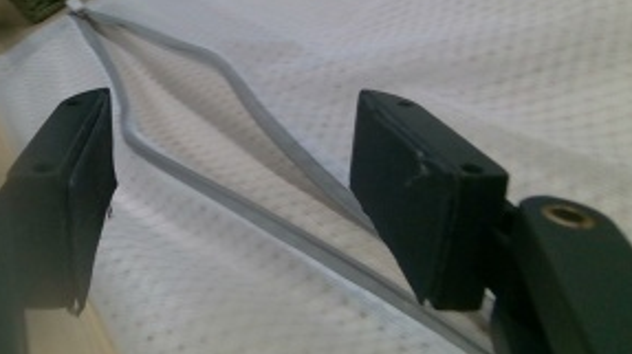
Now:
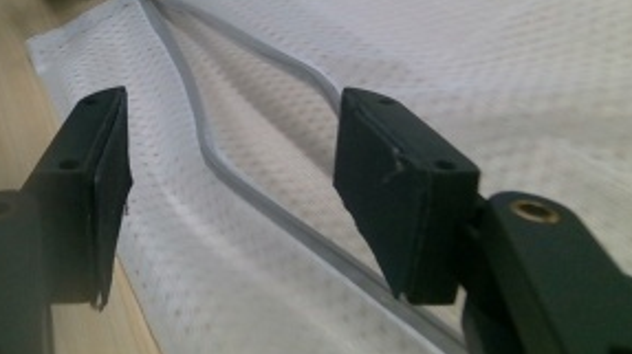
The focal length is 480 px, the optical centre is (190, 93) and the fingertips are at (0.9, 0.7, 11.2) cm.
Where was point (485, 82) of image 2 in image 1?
[360, 48]
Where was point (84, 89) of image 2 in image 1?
[28, 104]
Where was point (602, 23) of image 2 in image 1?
out of view
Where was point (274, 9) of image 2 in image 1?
[192, 13]
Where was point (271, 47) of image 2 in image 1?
[189, 43]
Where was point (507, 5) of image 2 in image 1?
out of view
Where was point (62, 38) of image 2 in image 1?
[7, 62]
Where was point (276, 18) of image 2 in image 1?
[193, 20]
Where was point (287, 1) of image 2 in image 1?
[202, 4]
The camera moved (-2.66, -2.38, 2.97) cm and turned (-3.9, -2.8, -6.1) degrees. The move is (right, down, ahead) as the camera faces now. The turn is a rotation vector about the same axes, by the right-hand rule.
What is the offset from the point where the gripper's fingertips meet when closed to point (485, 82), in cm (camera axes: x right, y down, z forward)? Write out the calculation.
Same point in image 1: (360, 48)
Lens distortion: small
With the camera's turn undone = (360, 48) rotated by (3.9, 2.8, 6.1) degrees = (394, 34)
Shift in x = 394 − 485 = -91 px
Pixels from centre = 394 − 190 = 204 px
Depth = (focal length × move right − pixels from centre × move ahead) ÷ shift = (480 × (-2.66) − 204 × 2.97) ÷ (-91) = (-1276.8 − 605.88) ÷ (-91) = -1882.68 ÷ (-91) = 20.7 cm
Right of the camera = (x − centre x) × depth ÷ focal length = (485 − 190) × 20.7 ÷ 480 = 12.7 cm
Down from the camera = (y − centre y) × depth ÷ focal length = (82 − 93) × 20.7 ÷ 480 = -0.5 cm
Offset = (right, down, depth) − fingertips = (12.7, -0.5, 20.7) − (0.9, 0.7, 11.2) = (11.8, -1.2, 9.5) cm
Between the fingers? no
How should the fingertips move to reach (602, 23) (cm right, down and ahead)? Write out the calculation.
Same point in image 1: out of view, so can't triangulate
Depth by eye ≈ 21.4 cm
Right of the camera ≈ 18.5 cm
Down from the camera ≈ -3.2 cm
Offset = (right, down, depth) − fingertips = (18.5, -3.2, 21.4) − (0.9, 0.7, 11.2) = (17.6, -3.9, 10.2) cm
Between the fingers? no
